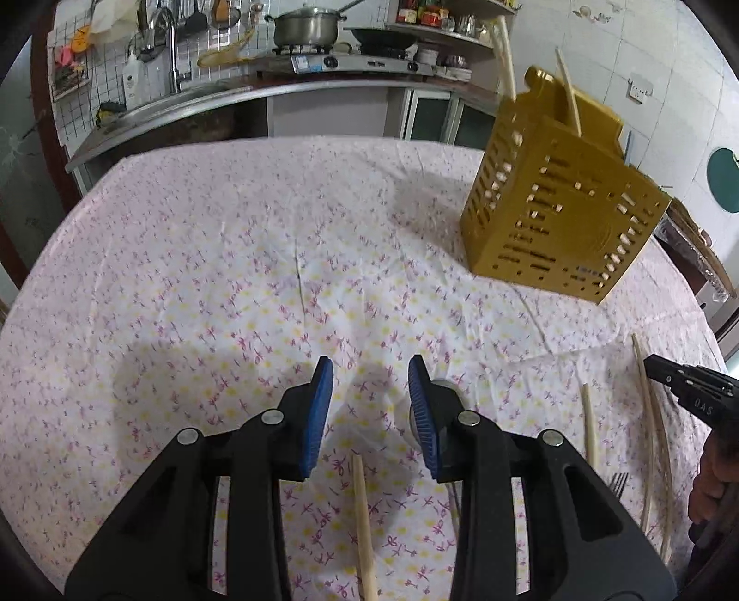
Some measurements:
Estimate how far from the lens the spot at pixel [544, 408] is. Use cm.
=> 14.5 centimeters
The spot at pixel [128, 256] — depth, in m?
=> 0.176 meters
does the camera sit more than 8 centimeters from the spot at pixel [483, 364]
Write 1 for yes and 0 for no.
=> 1
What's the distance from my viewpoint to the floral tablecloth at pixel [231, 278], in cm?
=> 17.8 centimeters
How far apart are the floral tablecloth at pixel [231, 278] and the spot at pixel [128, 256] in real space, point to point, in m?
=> 0.112 meters
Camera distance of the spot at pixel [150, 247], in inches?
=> 7.3 inches
